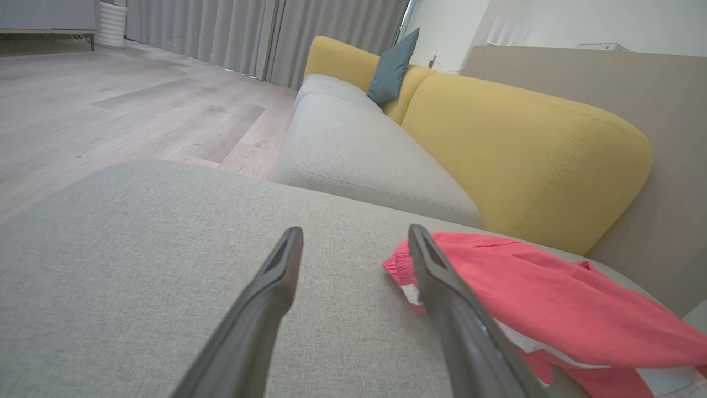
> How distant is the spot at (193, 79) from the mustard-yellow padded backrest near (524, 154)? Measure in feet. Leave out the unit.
8.7
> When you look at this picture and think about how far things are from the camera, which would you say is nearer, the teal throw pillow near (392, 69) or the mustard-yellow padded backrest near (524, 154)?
mustard-yellow padded backrest
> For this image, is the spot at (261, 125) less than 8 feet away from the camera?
yes
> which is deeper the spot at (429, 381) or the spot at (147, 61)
spot at (147, 61)
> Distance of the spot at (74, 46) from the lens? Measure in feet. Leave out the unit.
6.8
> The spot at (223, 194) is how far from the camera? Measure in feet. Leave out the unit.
1.2
